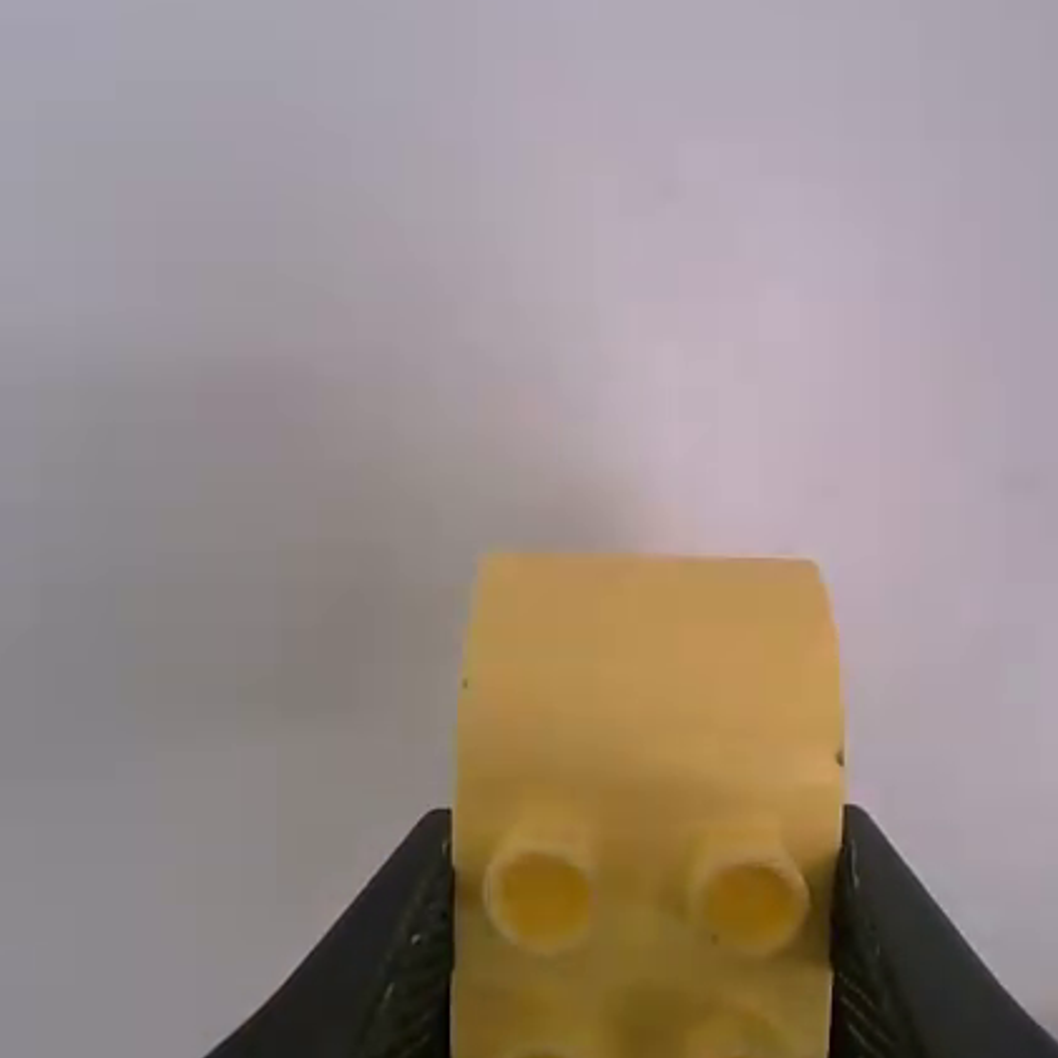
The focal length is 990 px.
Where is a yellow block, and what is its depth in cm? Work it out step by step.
Position in the image: (652, 802)
Endpoints: (456, 830), (838, 830)
Span in the image = 838 - 456 = 382 px
Physical span ≈ 3.3 cm
Depth = focal length * physical span / span in the image = 990 * 3.3 / 382 = 8.6 cm
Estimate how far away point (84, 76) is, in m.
0.13
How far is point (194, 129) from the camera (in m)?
0.13
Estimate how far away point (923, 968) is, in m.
0.06
